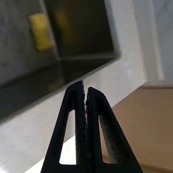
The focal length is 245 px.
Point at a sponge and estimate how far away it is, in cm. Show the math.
Pixel: (40, 36)
Edge pixels: (36, 13), (45, 51)
Size in the image = √((45 - 36)² + (51 - 13)²) = 39 px
Physical size ≈ 11.0 cm
Depth = focal length · physical size / size in the image = 245 · 11.0 / 39 = 69.1 cm
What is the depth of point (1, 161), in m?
0.390
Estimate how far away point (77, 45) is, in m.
0.688
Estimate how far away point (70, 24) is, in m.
0.677
